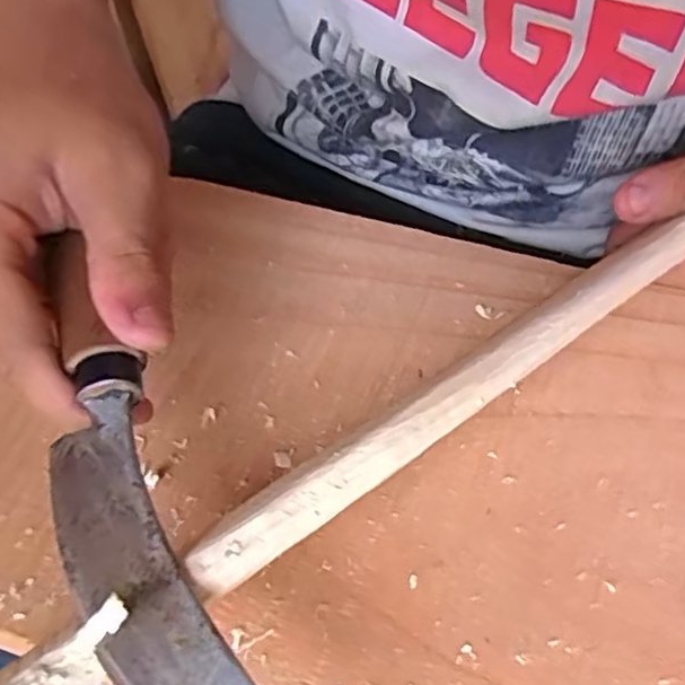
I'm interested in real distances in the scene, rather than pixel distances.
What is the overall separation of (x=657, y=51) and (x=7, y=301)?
214 mm

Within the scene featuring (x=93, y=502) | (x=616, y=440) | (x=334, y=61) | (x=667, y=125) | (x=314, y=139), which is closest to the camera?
(x=93, y=502)

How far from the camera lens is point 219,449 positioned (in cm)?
25.3

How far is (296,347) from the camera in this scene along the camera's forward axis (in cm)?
28.0

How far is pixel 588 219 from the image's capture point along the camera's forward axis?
1.087 ft

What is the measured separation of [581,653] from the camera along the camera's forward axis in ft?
0.63

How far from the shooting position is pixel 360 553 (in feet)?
0.72

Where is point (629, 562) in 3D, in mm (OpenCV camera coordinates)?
(87, 67, 209)

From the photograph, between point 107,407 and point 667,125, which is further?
point 667,125

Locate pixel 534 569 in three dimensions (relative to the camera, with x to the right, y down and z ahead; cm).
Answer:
(5.8, 6.8, 21.1)

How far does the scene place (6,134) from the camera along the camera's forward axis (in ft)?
0.71

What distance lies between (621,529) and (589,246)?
158 millimetres

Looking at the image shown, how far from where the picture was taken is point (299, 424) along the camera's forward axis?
0.26 m

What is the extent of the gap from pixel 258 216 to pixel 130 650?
0.21 m

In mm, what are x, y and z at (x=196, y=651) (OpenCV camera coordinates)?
(-32, 69, 161)

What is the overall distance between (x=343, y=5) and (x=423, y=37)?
39mm

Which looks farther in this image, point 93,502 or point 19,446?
point 19,446

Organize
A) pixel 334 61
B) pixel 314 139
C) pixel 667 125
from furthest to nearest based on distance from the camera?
pixel 314 139
pixel 334 61
pixel 667 125

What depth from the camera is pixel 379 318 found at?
286mm

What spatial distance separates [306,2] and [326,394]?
173 millimetres

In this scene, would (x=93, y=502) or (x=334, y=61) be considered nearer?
(x=93, y=502)

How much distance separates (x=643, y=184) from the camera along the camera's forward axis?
25.9 centimetres

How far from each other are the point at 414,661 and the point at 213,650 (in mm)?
63
